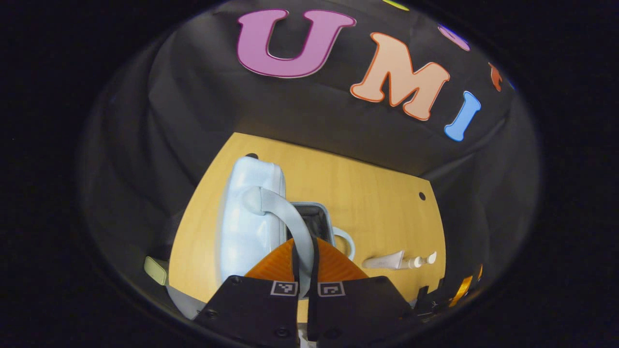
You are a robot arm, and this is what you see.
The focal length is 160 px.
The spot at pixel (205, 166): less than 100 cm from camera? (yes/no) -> Yes.
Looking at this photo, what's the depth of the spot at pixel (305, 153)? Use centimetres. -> 62.7 cm.
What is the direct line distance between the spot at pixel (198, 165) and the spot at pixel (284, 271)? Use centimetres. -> 89.3 cm.
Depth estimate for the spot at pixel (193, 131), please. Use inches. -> 20.8 in.
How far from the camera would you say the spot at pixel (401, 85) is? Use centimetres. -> 33.0 cm.
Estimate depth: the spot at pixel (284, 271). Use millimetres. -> 86 mm.
